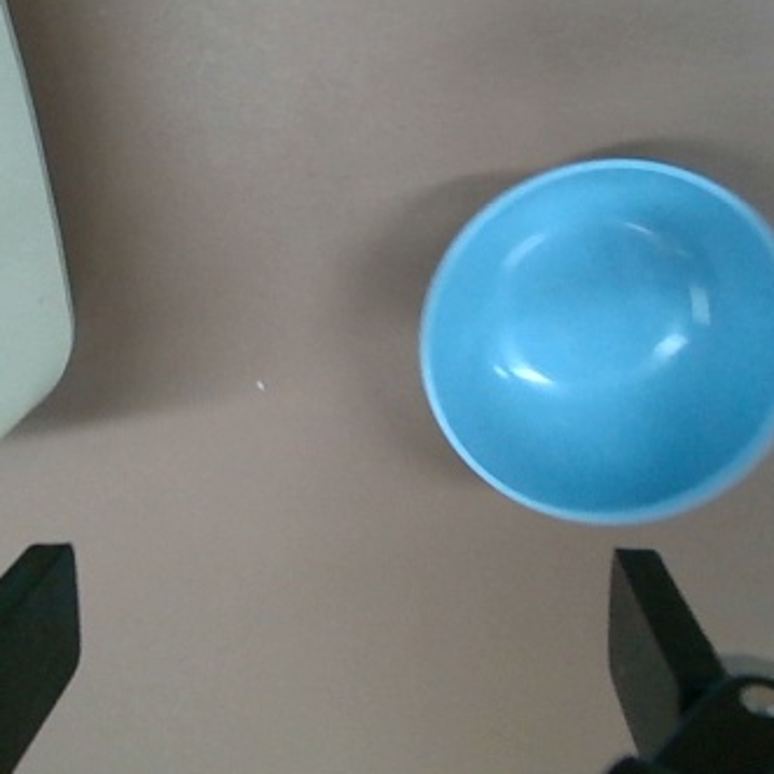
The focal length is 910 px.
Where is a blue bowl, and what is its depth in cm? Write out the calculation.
Position in the image: (613, 349)
Opposite edges: (616, 160), (616, 522)
Apparent span = 522 - 160 = 362 px
Actual span ~ 13.4 cm
Distance from the camera = focal length * actual span / apparent span = 910 * 13.4 / 362 = 33.7 cm
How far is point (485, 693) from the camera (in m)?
0.411
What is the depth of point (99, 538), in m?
0.400
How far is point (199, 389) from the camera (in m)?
0.384
